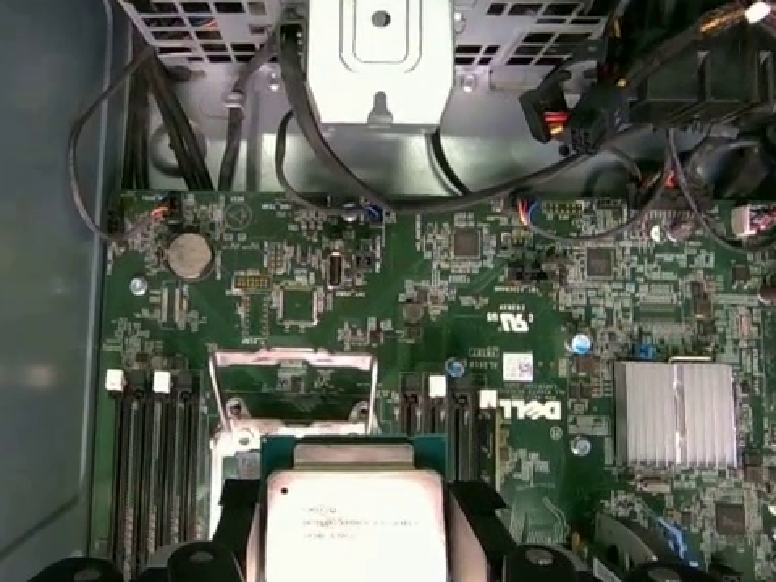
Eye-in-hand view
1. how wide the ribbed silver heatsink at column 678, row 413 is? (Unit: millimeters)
I'd put it at 47 millimeters.
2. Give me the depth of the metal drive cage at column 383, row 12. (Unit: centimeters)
Estimated at 21.5 centimeters.
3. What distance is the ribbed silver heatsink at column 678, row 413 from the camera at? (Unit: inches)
Somewhere near 10.4 inches.
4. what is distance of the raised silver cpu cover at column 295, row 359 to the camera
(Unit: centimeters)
28.2 centimeters or so.
